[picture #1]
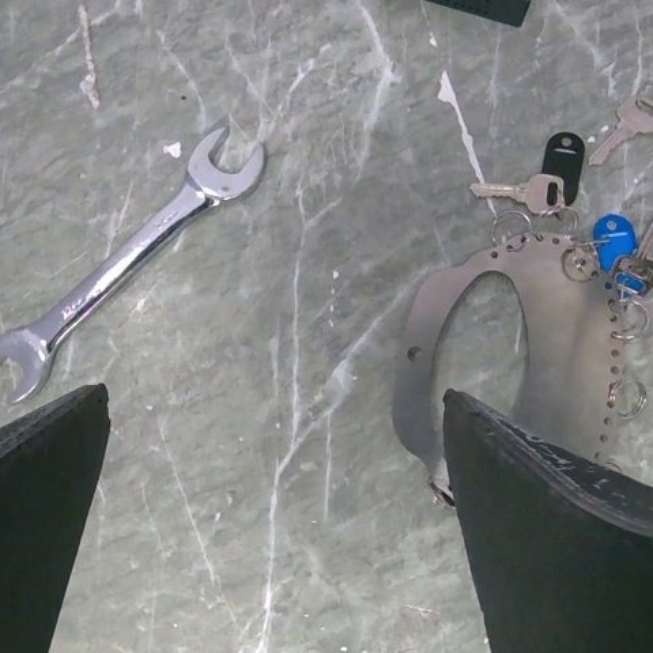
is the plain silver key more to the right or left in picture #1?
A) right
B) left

A)

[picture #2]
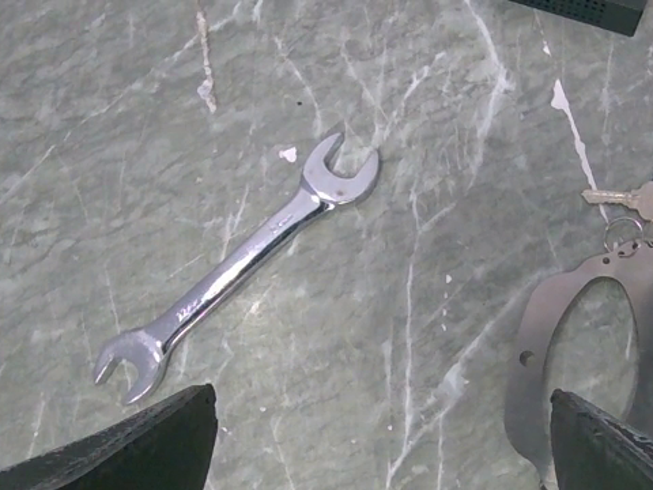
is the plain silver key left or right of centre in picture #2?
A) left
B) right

B)

